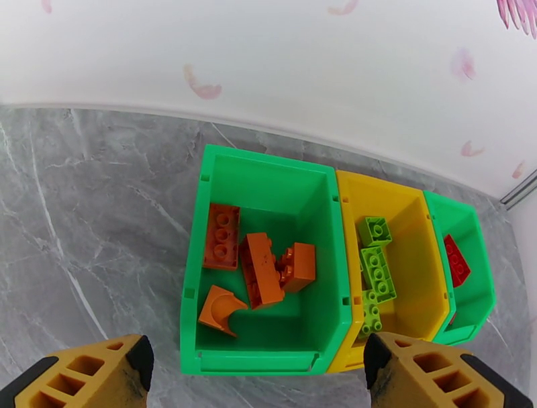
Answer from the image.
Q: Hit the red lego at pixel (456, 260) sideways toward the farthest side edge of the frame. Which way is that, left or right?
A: left
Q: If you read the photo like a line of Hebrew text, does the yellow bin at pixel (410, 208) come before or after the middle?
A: before
